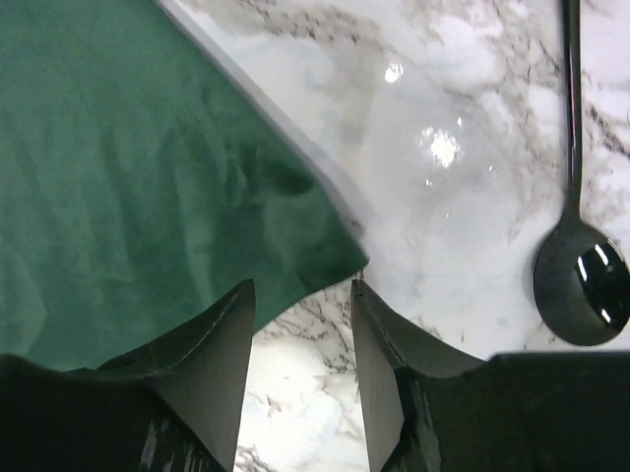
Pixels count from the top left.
Compared to pixel [545, 44], how much farther from the lens is pixel [464, 220] (millimetres)? Roughly is fine.

33

What is the depth value of pixel [209, 137] (millimetres)? Roughly is fine.

160

What's the camera's distance to pixel [571, 60] (millimetres)? Roughly is fine.

136

Work out how far pixel [411, 117] is from pixel [23, 312]. Report lengths in millimetres. Roughly is fine.

228

Report the depth value at pixel [23, 312]. Report lengths in millimetres. Roughly is fine.

213

So how far away from us is pixel [411, 117] in this picture (millimetres)? Roughly is fine.

150

Length of the straight line joining pixel [571, 60] and pixel [209, 137] (millimetres)? Roughly is fine.

139

